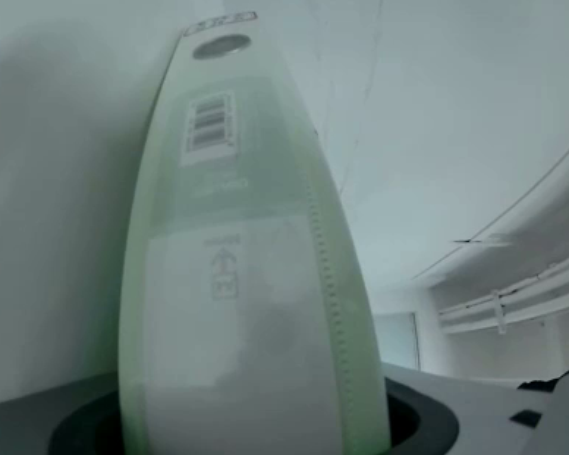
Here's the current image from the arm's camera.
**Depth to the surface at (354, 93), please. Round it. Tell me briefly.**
Around 21 inches.

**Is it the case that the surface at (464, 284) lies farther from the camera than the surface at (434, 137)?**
Yep

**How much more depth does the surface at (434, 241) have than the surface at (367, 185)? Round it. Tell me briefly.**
Roughly 18 inches farther from the camera.

